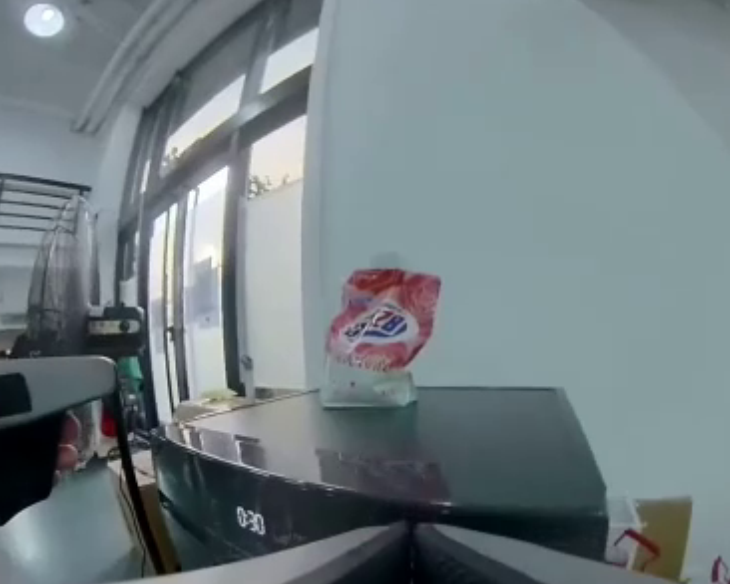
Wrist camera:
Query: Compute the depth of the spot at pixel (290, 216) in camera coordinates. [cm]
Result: 191.2 cm from the camera.
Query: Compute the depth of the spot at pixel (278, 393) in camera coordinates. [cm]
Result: 181.0 cm from the camera.
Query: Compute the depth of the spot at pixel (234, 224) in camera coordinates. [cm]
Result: 221.3 cm from the camera.
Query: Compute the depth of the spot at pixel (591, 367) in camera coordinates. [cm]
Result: 70.1 cm from the camera.
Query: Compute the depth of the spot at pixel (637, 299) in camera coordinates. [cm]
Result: 66.4 cm from the camera.
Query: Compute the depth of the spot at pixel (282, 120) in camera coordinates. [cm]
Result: 216.3 cm from the camera.
